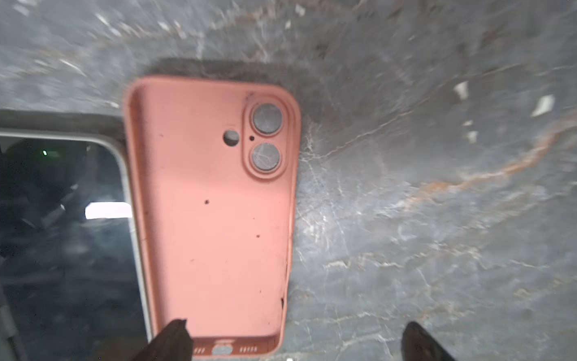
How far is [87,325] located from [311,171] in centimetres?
15.5

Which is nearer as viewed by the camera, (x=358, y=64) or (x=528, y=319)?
(x=358, y=64)

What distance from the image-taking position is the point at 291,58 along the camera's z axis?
12.1 centimetres

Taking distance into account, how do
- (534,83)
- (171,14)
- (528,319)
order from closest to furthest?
1. (171,14)
2. (534,83)
3. (528,319)

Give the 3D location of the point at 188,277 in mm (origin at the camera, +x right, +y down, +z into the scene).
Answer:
(-56, 51, 158)

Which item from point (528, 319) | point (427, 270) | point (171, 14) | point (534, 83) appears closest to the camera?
point (171, 14)

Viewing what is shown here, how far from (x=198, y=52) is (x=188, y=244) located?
3.58 inches

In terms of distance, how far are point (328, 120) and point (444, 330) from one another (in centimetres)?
16.8

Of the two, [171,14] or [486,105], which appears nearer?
[171,14]

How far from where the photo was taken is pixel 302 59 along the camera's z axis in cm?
12.1

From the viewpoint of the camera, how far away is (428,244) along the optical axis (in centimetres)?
16.3

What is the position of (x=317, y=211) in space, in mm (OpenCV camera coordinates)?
(16, 16, 149)

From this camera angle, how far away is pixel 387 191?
0.148 meters

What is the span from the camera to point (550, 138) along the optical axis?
0.473 ft

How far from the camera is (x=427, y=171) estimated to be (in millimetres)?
146

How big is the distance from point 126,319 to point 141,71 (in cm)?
13.2

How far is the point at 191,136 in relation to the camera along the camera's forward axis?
129mm

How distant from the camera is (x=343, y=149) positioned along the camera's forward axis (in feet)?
0.452

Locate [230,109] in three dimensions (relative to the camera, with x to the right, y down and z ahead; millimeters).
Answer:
(-27, -30, 126)

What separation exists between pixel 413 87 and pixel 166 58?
0.113 metres

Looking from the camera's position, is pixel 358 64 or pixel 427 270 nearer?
pixel 358 64

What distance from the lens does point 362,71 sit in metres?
0.125

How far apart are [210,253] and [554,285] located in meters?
0.234
